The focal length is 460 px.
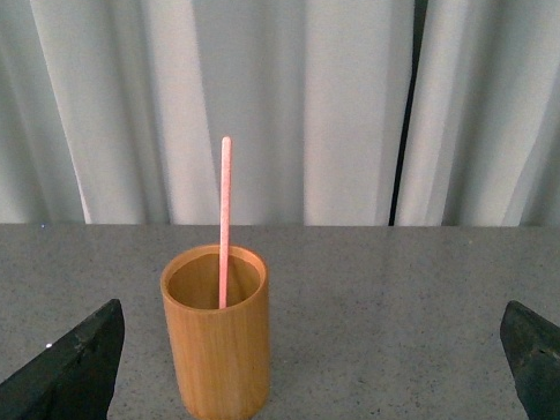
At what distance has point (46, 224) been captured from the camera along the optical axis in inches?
27.62

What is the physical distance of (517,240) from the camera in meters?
0.621

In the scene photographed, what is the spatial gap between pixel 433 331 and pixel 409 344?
0.035m

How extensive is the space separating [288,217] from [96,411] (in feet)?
2.004

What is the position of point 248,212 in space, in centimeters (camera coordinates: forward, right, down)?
(66.0, -4.5, 0.4)

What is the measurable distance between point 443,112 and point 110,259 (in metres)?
0.455

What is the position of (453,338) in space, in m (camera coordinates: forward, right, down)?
(0.467, 0.175, 0.130)

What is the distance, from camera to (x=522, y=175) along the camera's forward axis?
608 millimetres

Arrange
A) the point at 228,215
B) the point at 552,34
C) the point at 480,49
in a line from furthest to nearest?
the point at 480,49, the point at 552,34, the point at 228,215

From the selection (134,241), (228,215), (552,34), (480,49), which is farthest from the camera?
(134,241)

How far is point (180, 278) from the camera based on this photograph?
1.182 ft

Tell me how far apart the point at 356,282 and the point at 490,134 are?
27.2cm

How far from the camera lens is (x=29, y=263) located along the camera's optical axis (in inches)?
22.53

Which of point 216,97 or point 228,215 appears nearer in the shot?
point 228,215

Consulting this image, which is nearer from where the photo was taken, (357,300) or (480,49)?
(357,300)

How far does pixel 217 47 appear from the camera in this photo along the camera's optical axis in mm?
519

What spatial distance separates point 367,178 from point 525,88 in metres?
0.214

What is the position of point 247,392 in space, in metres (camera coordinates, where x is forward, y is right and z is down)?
(0.367, -0.026, 0.147)

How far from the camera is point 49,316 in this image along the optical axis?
0.491m

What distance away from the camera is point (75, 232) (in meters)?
0.635

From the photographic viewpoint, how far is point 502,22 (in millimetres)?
550

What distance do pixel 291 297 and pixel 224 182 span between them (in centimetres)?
20.2

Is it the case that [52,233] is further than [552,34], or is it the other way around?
[52,233]
